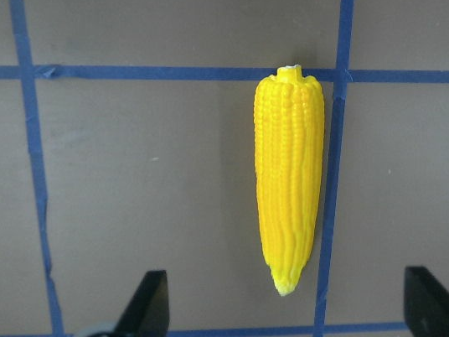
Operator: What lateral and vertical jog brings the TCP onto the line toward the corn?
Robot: Right by 0.011 m / up by 0.011 m.
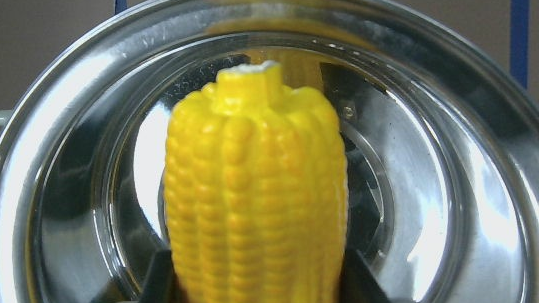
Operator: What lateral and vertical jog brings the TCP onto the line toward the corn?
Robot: Left by 0.003 m / up by 0.037 m.
